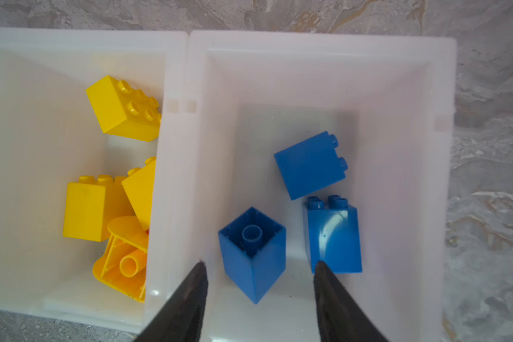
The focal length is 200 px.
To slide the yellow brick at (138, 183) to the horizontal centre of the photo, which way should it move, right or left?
right
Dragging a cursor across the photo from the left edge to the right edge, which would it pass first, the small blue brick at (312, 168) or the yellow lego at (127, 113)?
the yellow lego
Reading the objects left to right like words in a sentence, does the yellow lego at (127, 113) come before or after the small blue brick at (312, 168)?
before
